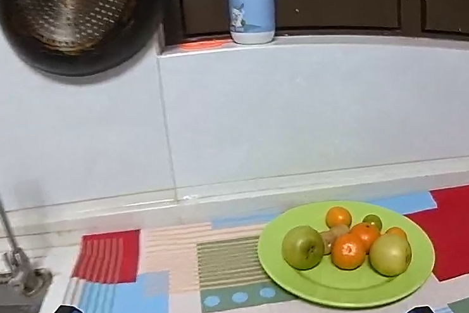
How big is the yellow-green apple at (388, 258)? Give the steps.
True size ≈ 4.9 cm
Endpoints: (381, 275), (399, 235)
Size in the image = sqrt((399 - 381)^2 + (275 - 235)^2) = 44 px
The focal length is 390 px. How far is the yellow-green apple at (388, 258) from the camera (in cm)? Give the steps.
Depth = focal length * true size / size in the image = 390 * 4.9 / 44 = 43.4 cm
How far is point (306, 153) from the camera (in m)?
0.545
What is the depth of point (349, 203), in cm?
55.1
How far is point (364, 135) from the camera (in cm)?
54.5
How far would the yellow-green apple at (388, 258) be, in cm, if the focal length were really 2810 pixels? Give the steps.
Depth = focal length * true size / size in the image = 2810 * 4.9 / 44 = 312.9 cm
